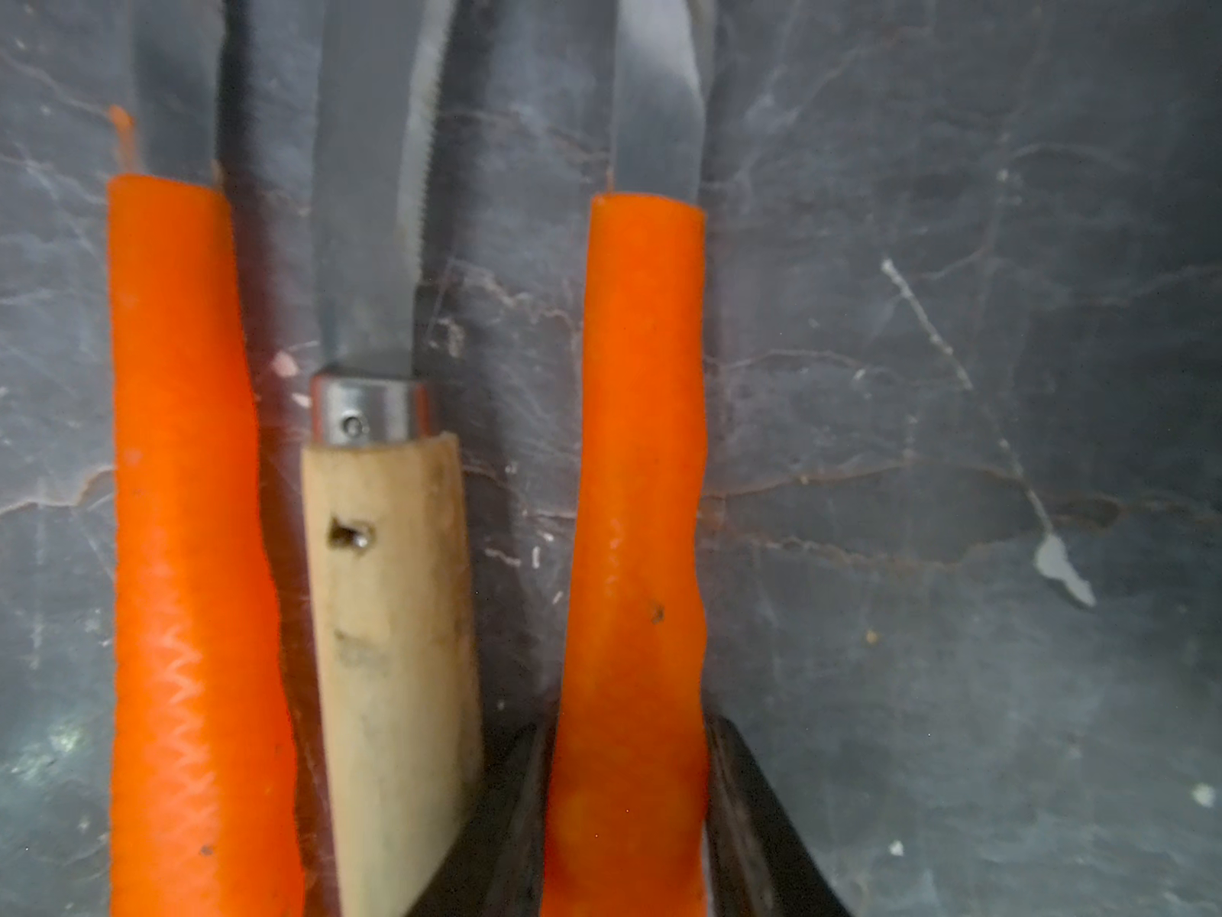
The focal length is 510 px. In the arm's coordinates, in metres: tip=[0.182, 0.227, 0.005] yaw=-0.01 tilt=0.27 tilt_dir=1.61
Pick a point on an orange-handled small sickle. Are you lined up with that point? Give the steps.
Orange-handled small sickle: at (205, 848)
Going straight down, the gripper lands at: (631, 750)
Gap right in the image ≈ -0.067 m
Gap up in the image ≈ -0.004 m
Image right, in the arm's axes = (cos(yaw), sin(yaw)) = (cos(-0.01), sin(-0.01)) = (1.000, -0.010)
Image up, in the arm's axes = (-sin(yaw), cos(yaw)) = (0.010, 1.000)
Move = gap right × image right + gap up × image up = -0.067 × (1.000, -0.010) + (-0.004) × (0.010, 1.000) = (-0.067, -0.003) m
New position = tip + move = (0.182, 0.227) + (-0.067, -0.003) = (0.115, 0.224) m
Length of the move = √((-0.067)² + (-0.003)²) = 0.067 m
Lined up (within 0.02 m)? 0.067 ≥ 0.02, so no
